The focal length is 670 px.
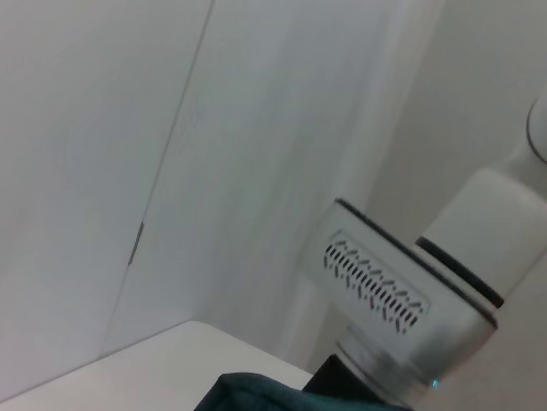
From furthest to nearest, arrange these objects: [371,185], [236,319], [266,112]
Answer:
[371,185] > [236,319] > [266,112]

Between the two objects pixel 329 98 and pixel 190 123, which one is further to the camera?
pixel 329 98

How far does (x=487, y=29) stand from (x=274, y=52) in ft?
3.295

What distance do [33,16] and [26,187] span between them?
117mm

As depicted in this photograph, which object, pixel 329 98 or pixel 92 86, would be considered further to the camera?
pixel 329 98

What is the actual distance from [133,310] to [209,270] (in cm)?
17.1

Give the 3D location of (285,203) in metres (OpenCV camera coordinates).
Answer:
(0.018, -0.003, 1.016)

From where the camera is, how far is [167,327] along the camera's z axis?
776 mm

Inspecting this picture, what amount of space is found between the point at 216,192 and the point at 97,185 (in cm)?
23.9

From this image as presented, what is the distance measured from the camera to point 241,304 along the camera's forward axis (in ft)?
3.299

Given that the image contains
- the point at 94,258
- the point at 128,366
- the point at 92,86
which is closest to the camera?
the point at 92,86

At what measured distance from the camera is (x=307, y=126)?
0.971m

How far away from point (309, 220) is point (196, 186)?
51.6 cm

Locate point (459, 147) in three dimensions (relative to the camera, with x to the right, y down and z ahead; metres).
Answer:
(0.442, -0.139, 1.622)

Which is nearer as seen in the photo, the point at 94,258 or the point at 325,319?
the point at 94,258

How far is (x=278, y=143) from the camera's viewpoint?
0.886m

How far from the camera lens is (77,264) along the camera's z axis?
1.780 feet

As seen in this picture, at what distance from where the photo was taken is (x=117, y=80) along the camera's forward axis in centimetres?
49.9

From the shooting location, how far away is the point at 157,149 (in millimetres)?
592

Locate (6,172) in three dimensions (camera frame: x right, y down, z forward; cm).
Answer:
(-17.3, -2.1, 42.5)

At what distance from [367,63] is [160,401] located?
2.392 feet

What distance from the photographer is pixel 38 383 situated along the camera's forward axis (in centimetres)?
56.2

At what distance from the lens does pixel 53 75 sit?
431 mm
